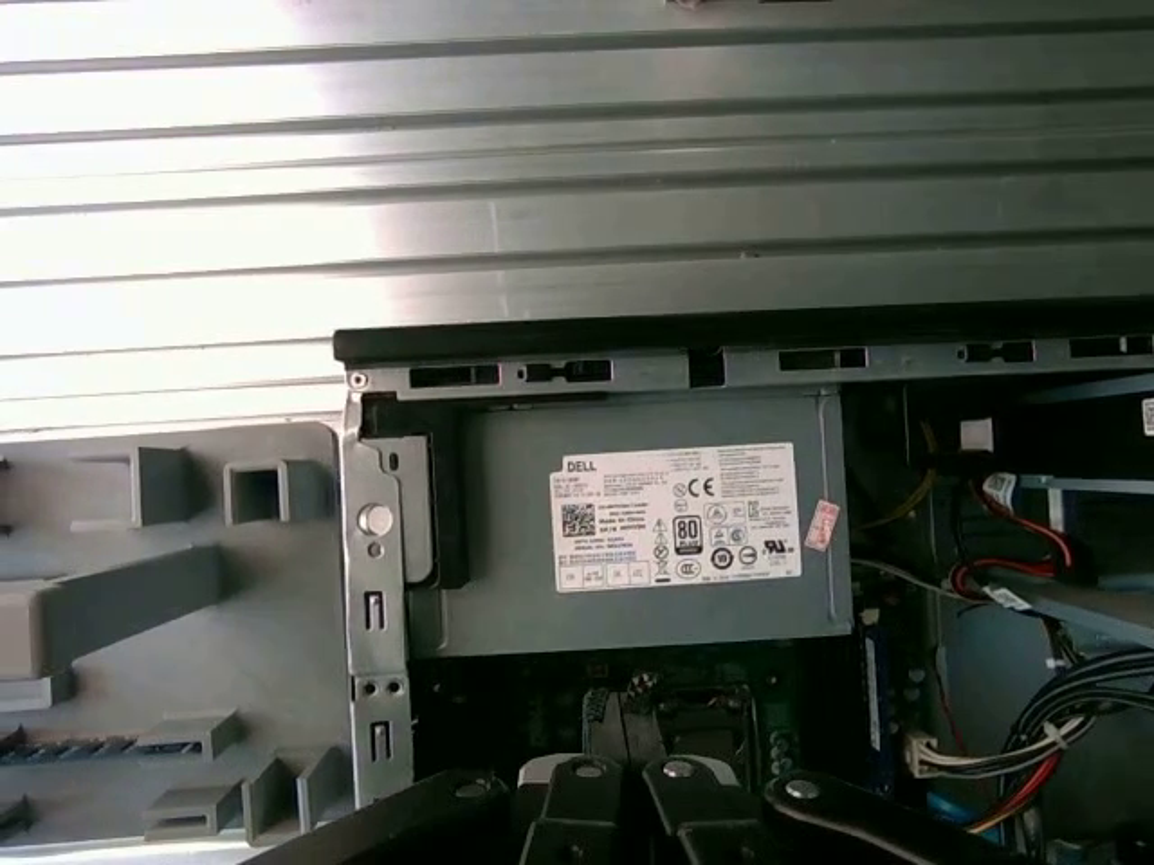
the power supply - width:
8 centimeters
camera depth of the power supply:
22 centimeters
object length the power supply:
12 centimeters
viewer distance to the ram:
36 centimeters
